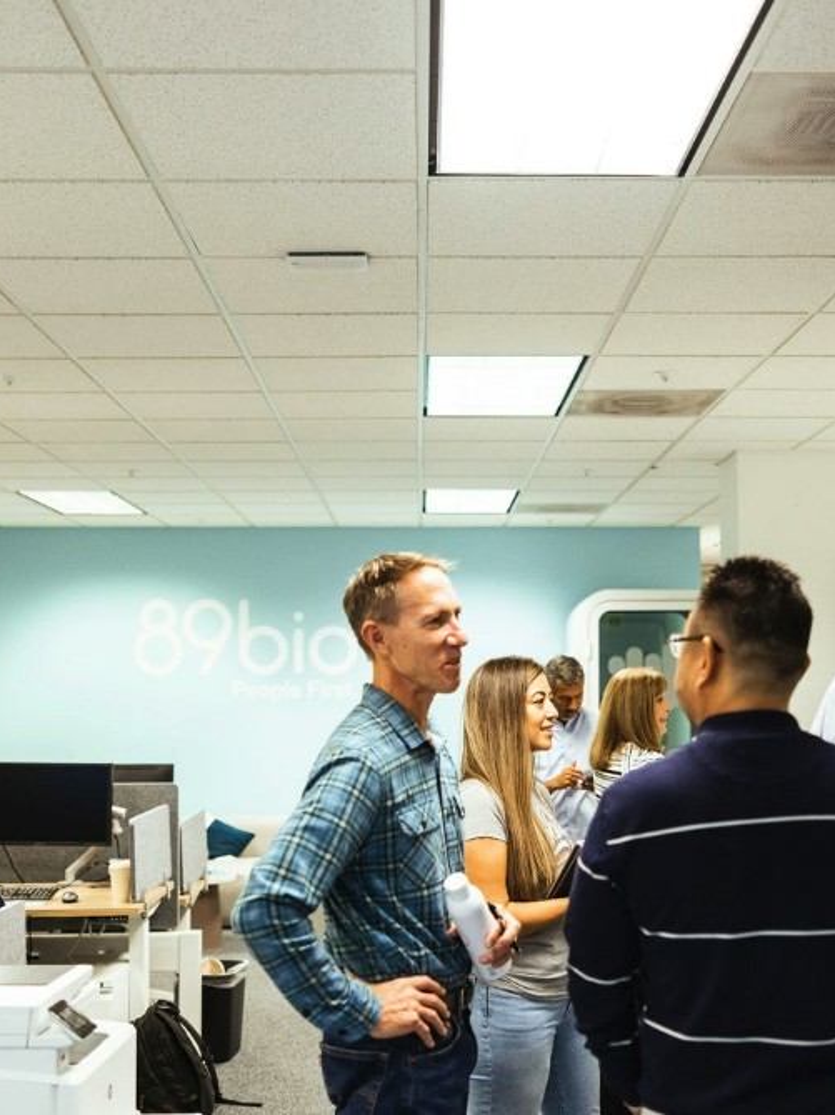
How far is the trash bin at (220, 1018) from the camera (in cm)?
498.0
